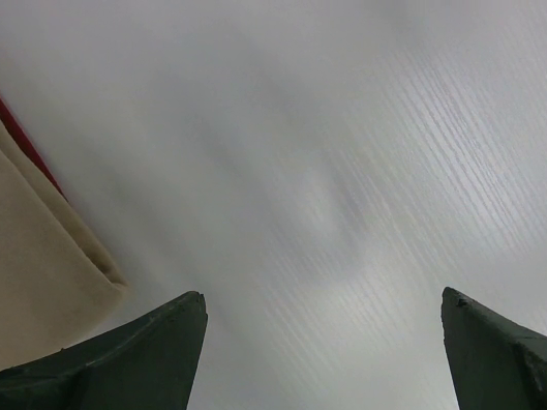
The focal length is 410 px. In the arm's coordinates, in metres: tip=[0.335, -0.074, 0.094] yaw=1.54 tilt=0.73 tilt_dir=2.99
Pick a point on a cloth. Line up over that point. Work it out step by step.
Cloth: pixel (52, 282)
Going straight down, the gripper lands at: (309, 264)
Offset right in the picture ≈ -0.114 m
Offset up in the picture ≈ 0.001 m
Picture right, in the arm's axes = (cos(yaw), sin(yaw)) = (cos(1.54), sin(1.54)) = (0.031, 1.000)
Picture up, in the arm's axes = (-sin(yaw), cos(yaw)) = (-1.000, 0.031)
Move = offset right × picture right + offset up × picture up = -0.114 × (0.031, 1.000) + 0.001 × (-1.000, 0.031) = (-0.005, -0.114) m
New position = tip + move = (0.335, -0.074) + (-0.005, -0.114) = (0.330, -0.188) m
Distance to move = √((-0.005)² + (-0.114)²) = 0.114 m
Lined up already (within 0.02 m)? 0.114 ≥ 0.02, so no
